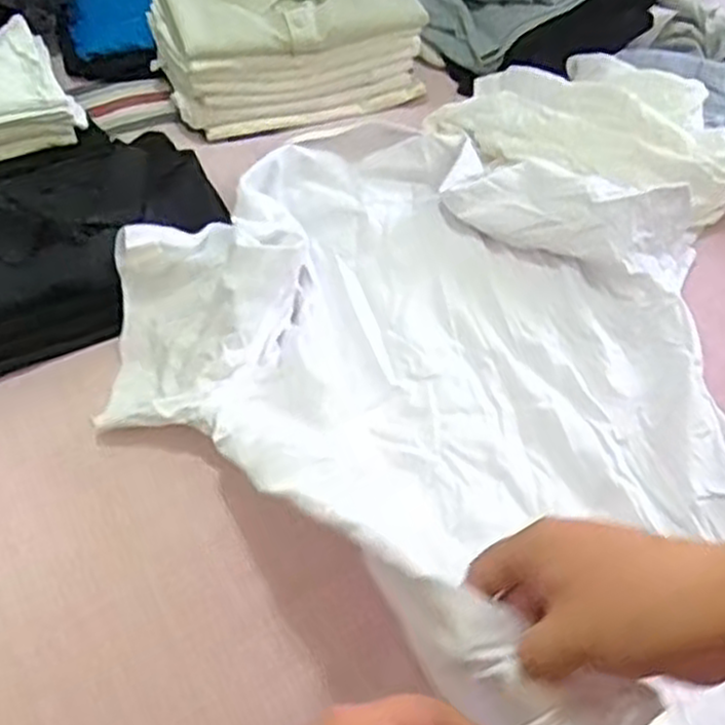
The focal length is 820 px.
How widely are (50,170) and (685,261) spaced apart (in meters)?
0.636

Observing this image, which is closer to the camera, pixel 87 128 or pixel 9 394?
pixel 9 394

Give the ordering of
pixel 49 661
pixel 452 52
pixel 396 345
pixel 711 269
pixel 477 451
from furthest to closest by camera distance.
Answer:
pixel 452 52
pixel 711 269
pixel 396 345
pixel 477 451
pixel 49 661

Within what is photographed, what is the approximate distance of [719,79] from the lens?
97.0cm

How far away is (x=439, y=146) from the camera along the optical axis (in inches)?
34.30

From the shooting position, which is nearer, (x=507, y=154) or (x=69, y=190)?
(x=69, y=190)

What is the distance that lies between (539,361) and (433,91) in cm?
46.6

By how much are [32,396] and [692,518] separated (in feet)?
1.776

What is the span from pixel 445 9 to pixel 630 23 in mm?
250

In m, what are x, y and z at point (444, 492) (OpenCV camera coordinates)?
(0.064, 0.100, 0.638)

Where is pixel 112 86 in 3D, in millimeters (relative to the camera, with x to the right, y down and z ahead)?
(-297, -330, 978)

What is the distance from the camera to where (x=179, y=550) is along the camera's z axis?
24.33 inches

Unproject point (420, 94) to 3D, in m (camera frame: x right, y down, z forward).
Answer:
(0.073, -0.339, 1.008)

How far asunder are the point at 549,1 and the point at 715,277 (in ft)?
1.419

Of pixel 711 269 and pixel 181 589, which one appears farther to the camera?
pixel 711 269

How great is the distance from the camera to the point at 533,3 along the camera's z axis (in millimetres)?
999

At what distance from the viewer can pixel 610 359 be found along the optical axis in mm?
729

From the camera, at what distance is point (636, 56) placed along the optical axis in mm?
1017

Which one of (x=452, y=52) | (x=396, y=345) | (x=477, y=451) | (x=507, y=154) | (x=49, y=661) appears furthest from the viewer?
(x=452, y=52)

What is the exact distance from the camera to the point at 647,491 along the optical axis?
646 mm

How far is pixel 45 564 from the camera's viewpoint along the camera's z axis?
616 mm

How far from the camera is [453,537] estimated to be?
609 millimetres

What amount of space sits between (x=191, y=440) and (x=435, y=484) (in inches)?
7.85
